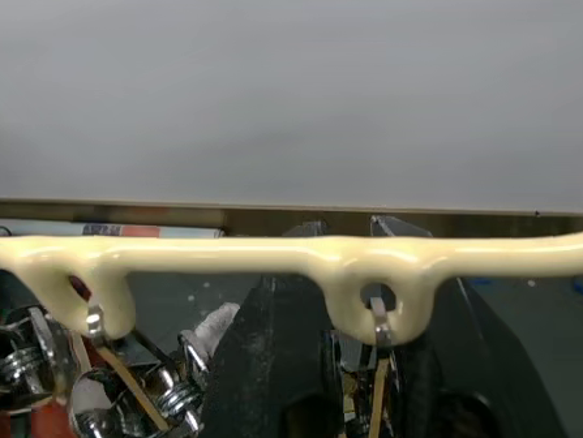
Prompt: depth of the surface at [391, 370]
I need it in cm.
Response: Maybe 7.2 cm.

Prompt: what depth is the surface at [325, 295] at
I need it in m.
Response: The depth is 0.065 m.

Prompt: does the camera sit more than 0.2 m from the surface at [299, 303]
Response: no

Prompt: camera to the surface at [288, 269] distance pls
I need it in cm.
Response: Depth: 6.5 cm.

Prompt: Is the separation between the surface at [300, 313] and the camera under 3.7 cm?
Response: no

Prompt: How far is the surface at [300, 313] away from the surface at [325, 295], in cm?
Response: About 0.6 cm, straight-line.

